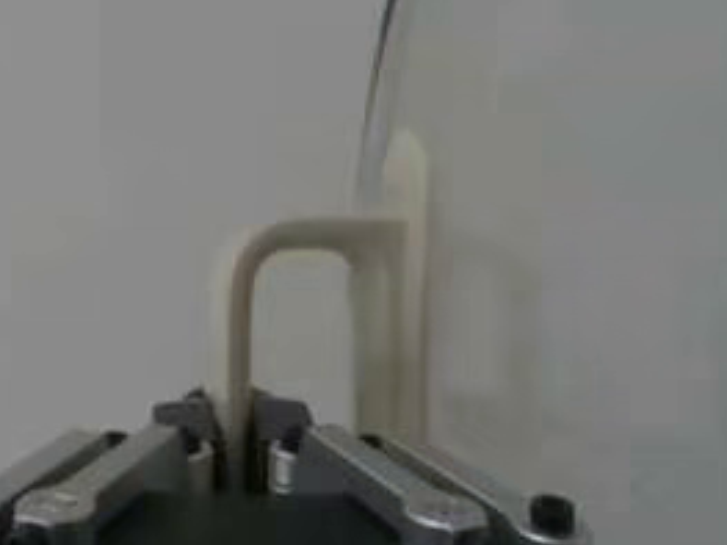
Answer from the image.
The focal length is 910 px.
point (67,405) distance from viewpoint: 57 centimetres
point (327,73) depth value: 56 centimetres
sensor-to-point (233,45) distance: 55 centimetres
